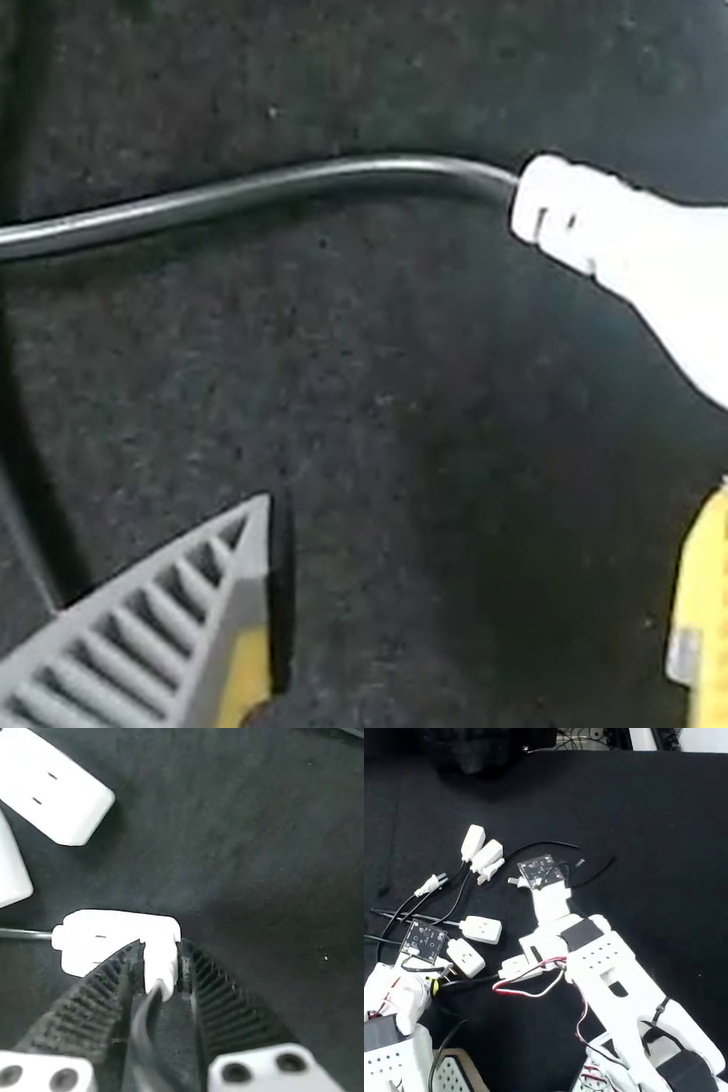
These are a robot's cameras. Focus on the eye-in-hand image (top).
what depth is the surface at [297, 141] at 14.5 cm
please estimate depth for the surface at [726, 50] 13.0 cm
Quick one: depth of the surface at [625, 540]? 13.2 cm
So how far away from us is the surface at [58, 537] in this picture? 15.5 cm
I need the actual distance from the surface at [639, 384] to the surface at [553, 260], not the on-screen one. 1.6 cm
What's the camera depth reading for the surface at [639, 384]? 13.2 cm
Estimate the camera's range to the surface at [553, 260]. 13.5 cm
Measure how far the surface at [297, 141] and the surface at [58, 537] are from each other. 5.7 cm
